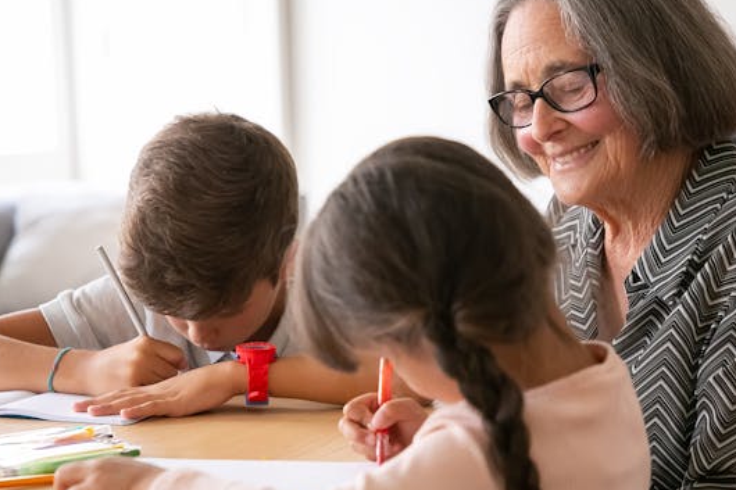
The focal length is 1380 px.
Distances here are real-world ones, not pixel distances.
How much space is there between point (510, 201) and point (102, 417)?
2.27 feet

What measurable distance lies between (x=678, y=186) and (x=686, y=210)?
0.29ft

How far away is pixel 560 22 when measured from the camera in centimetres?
171

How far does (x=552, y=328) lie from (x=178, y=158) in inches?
24.9

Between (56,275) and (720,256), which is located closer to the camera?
(720,256)

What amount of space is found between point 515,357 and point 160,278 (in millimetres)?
610

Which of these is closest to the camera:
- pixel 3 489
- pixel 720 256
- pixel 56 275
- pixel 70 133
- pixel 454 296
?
pixel 454 296

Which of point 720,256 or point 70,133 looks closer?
point 720,256

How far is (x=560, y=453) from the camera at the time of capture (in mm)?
1082

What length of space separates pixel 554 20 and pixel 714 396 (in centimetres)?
53

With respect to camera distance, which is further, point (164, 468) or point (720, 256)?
point (720, 256)

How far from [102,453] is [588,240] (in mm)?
754

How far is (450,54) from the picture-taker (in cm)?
573

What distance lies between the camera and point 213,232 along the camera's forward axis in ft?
5.29

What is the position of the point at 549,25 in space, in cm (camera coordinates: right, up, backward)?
(23, 27, -172)

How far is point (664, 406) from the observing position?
152 centimetres

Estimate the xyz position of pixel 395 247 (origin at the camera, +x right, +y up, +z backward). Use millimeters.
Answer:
(21, -2, -1045)

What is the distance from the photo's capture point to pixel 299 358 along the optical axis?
169cm

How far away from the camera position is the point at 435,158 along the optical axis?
111 centimetres

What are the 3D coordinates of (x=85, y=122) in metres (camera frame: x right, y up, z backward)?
(-1.18, 0.51, -5.77)

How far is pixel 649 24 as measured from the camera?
65.1 inches

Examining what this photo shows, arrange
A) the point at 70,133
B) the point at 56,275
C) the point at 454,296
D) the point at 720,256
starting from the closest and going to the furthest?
the point at 454,296 < the point at 720,256 < the point at 56,275 < the point at 70,133

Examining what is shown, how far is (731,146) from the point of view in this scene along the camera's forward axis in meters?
1.70
